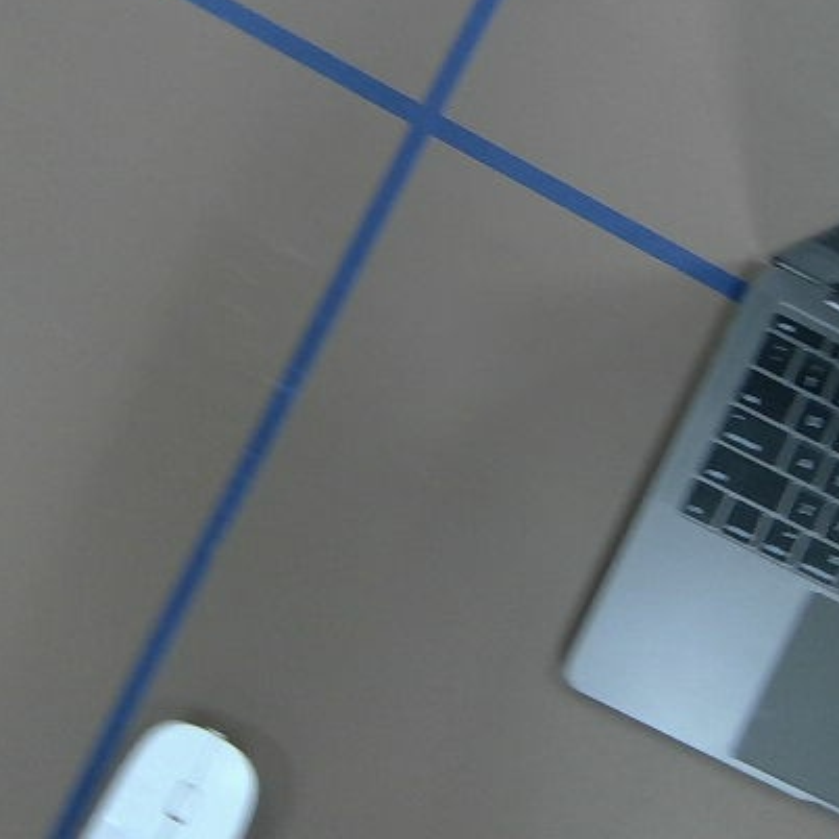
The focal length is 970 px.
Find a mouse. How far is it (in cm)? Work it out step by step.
Position in the image: (182, 785)
Opposite edges: (113, 779), (255, 779)
Apparent size = 255 − 113 = 142 px
Actual size ≈ 6.0 cm
Distance from the camera = focal length × actual size / apparent size = 970 × 6.0 / 142 = 41.0 cm
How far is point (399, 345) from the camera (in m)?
0.44
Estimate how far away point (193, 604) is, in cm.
44.1
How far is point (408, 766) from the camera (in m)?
0.45
